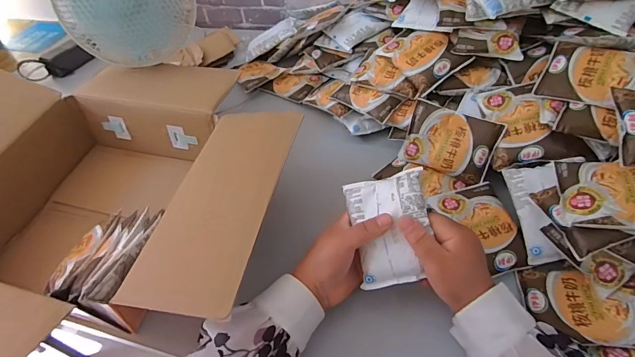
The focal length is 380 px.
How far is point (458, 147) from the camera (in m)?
0.545
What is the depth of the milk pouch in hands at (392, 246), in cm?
42.9
